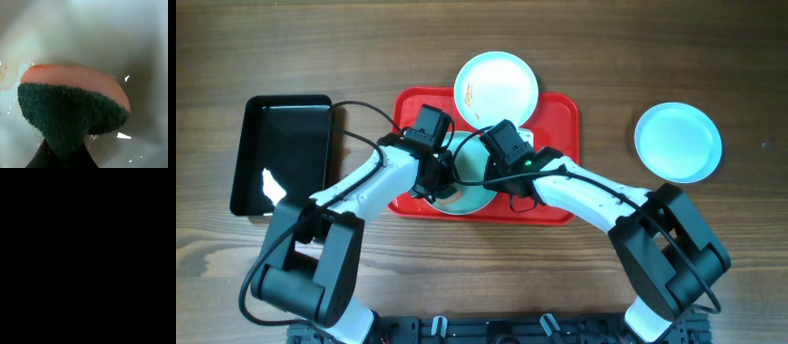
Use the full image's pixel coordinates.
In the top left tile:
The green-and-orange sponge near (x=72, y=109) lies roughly 3 cm from the fingertips.
